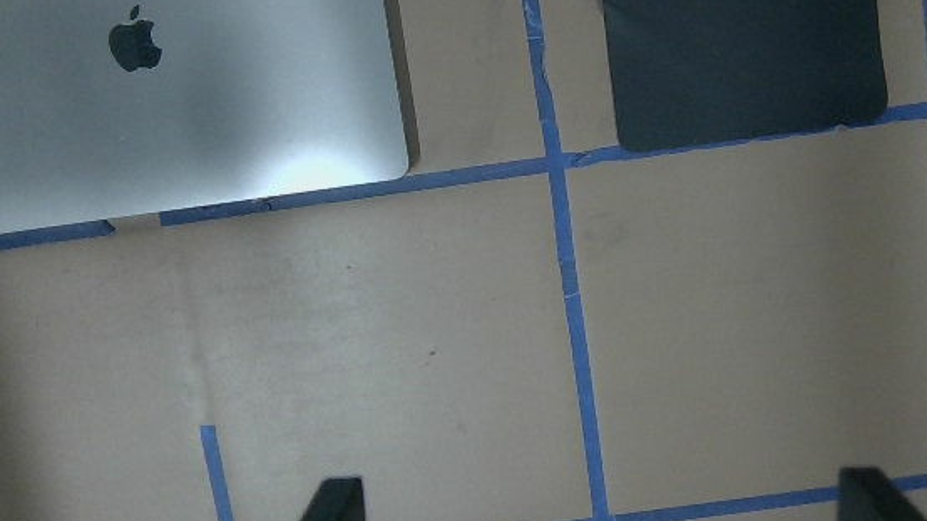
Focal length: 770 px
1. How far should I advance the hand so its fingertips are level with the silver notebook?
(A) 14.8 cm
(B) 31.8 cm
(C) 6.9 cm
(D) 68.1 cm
B
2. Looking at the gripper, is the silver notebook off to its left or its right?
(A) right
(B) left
B
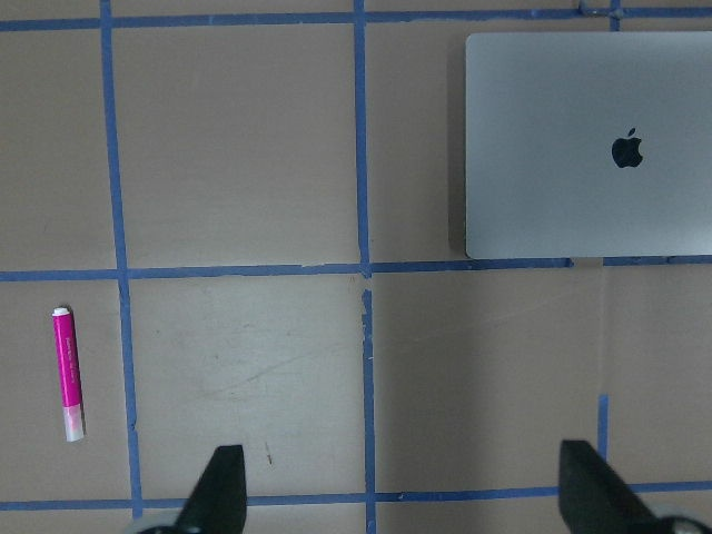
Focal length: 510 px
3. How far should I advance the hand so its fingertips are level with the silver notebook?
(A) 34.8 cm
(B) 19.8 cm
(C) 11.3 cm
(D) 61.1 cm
A
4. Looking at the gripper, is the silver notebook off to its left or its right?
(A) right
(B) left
A
